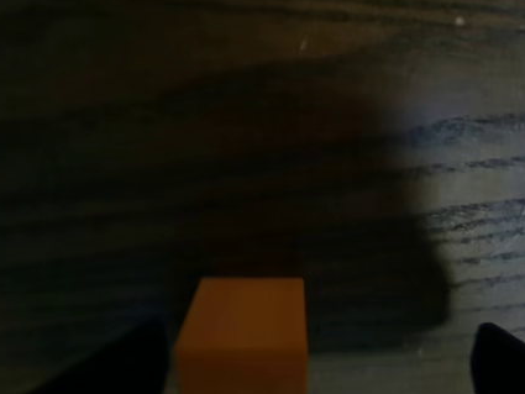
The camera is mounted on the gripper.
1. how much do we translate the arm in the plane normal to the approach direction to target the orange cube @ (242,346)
left by 0.5 inches, up by 0.7 inches
